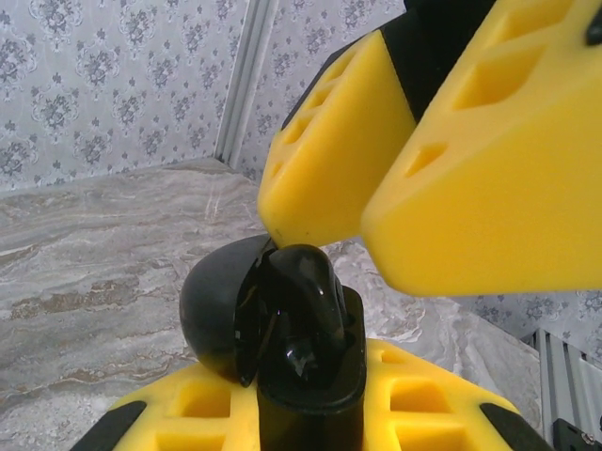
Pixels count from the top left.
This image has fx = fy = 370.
[request] What is the distance between the camera and the charging case at [315, 396]? Answer in metres.
[reply] Roughly 0.063 meters.
[request] How far does the glossy black earbud at [306, 287] lie from the point of view of this shot? Answer in metres.
[reply] Its depth is about 0.072 meters.
[request] How much distance separates the camera from the spot at pixel [351, 385]? Answer in metres.
[reply] Estimated at 0.064 meters.
[request] If I'm looking through this camera, how far away is the spot at pixel [257, 135]? Answer in metres.
[reply] The depth is 0.833 meters.
[request] Need depth of the spot at pixel [406, 396] from the camera. Answer in metres.
[reply] Somewhere near 0.071 meters.
[request] How far is the spot at pixel [49, 365] from where the picture was taken? Answer in metres.
[reply] I'd estimate 0.316 meters.
